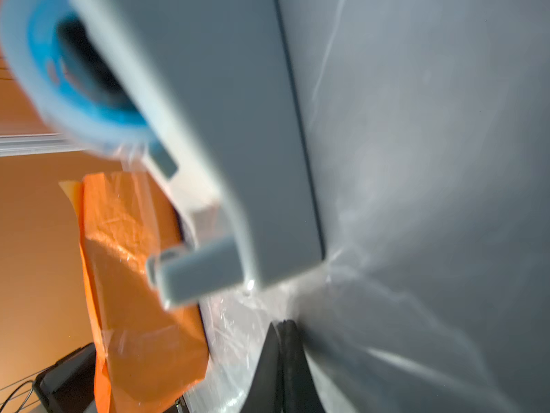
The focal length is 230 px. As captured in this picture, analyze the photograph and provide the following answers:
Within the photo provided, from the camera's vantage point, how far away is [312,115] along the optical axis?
0.211ft

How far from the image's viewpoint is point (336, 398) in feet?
0.28

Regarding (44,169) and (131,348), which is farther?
(44,169)

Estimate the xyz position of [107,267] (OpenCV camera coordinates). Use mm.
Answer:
(-141, 48, 201)

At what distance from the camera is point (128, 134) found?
61mm

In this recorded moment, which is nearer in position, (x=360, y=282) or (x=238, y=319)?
(x=360, y=282)

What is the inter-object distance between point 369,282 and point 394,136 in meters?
0.04

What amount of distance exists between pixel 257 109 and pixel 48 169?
0.98 m

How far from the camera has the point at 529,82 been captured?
0.103 ft

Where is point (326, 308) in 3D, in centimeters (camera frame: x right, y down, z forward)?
(1.7, 3.2, 7.8)

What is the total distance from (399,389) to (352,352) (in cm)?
1.5

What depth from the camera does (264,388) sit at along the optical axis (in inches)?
2.47

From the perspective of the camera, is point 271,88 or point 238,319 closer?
point 271,88

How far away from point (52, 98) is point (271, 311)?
4.08 inches

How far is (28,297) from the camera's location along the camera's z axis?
0.70 m

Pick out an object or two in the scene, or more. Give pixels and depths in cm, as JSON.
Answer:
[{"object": "tape dispenser", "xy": [226, 143], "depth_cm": 5.7}]

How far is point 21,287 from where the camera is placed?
0.70 meters

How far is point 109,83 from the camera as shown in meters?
0.06
